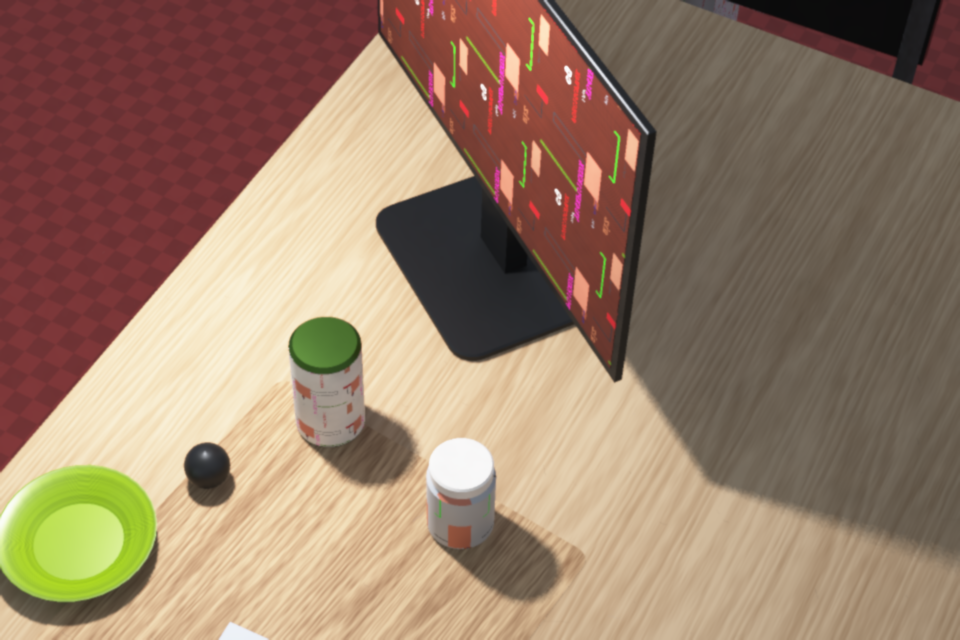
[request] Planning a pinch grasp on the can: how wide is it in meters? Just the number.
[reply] 0.06
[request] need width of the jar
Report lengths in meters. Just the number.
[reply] 0.06
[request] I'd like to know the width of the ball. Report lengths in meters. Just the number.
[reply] 0.04
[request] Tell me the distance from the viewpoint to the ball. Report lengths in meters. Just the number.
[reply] 1.61
